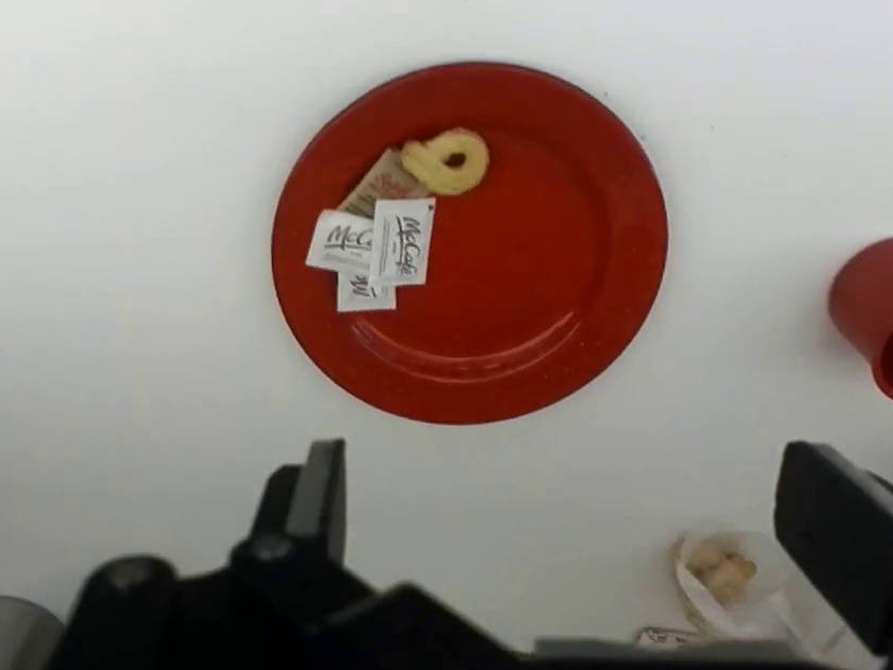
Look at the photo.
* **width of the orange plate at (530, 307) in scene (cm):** 26
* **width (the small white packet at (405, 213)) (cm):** 4
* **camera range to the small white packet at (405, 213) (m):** 0.53
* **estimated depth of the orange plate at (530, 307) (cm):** 57
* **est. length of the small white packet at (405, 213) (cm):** 6
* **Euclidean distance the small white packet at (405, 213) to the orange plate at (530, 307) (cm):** 11
